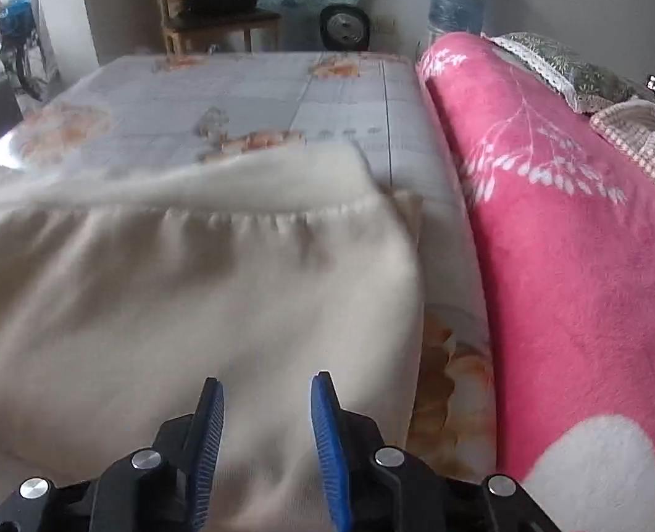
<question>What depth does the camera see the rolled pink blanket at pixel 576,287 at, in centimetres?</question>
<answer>From the lens, the rolled pink blanket at pixel 576,287 is about 19.5 cm away.</answer>
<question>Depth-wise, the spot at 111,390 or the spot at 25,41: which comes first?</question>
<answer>Comparing how far the spot at 111,390 and the spot at 25,41 are from the camera, the nearer is the spot at 111,390.</answer>
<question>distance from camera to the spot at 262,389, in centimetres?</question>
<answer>Seen from the camera, the spot at 262,389 lies at a depth of 15.1 cm.</answer>
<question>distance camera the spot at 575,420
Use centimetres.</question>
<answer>The distance between the camera and the spot at 575,420 comes out to 14.1 cm.</answer>
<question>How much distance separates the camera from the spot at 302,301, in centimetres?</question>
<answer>The distance from the camera to the spot at 302,301 is 18.8 cm.</answer>
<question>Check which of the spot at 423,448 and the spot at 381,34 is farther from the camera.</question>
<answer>Comparing the spot at 381,34 and the spot at 423,448, the more distant object is the spot at 381,34.</answer>
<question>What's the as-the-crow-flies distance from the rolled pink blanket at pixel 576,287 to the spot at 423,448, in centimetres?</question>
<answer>The straight-line distance between the rolled pink blanket at pixel 576,287 and the spot at 423,448 is 13.8 cm.</answer>
